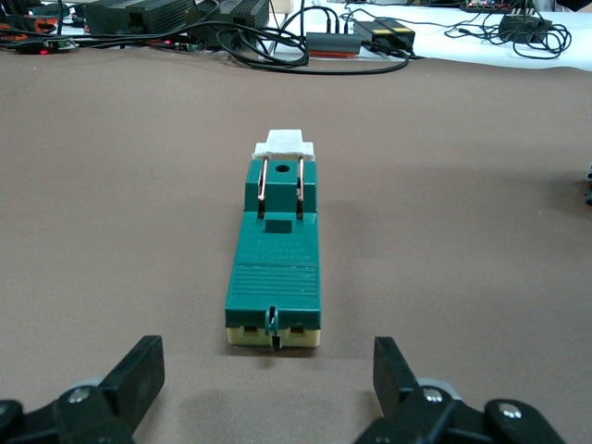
Is it the load switch at (275, 250) or point (176, 255) that's closer to the camera? the load switch at (275, 250)
What's the range from the camera to point (14, 225)? Approximately 241 millimetres.
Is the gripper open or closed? The gripper is open, with its two fingers spread apart.
Estimate the real-world distance between the load switch at (275, 250) and point (116, 360). Roughly 91 millimetres.
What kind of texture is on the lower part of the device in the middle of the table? It has a series of fine horizontal ridges.
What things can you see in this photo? Green and white device, gripper fingers, black cables, electronic boxes, brown surface
